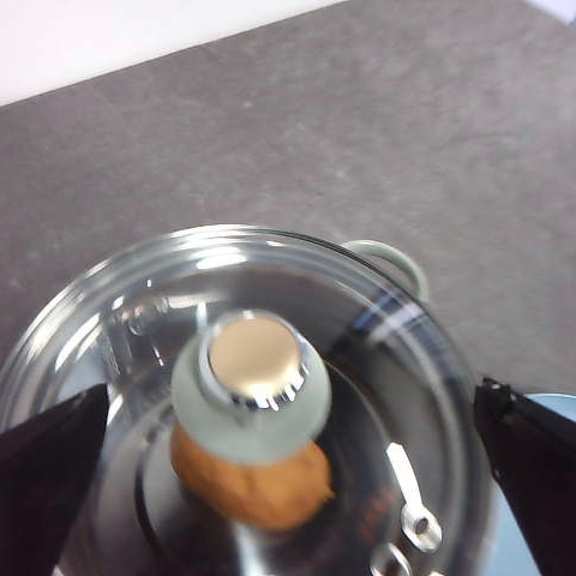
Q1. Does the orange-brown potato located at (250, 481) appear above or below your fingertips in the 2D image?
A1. below

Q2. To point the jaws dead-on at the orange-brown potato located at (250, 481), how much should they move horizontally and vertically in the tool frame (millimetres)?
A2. 23 millimetres left, 124 millimetres down

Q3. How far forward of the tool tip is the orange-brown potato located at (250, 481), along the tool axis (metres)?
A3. approx. 0.119 metres

